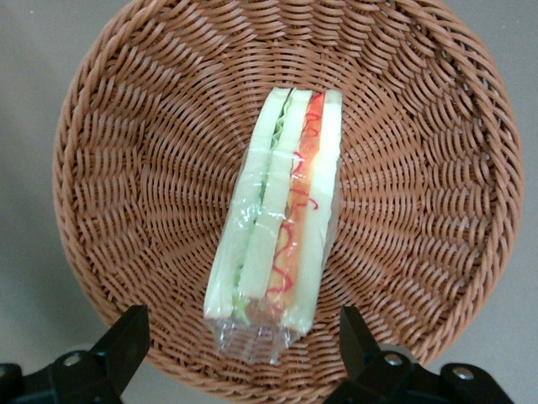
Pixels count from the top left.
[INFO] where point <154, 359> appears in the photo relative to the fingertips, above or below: below
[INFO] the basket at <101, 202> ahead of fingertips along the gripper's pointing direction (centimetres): 7.9
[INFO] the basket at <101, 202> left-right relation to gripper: left
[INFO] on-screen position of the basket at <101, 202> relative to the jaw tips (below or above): above
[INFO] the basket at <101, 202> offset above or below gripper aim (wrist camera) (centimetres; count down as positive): -4.3
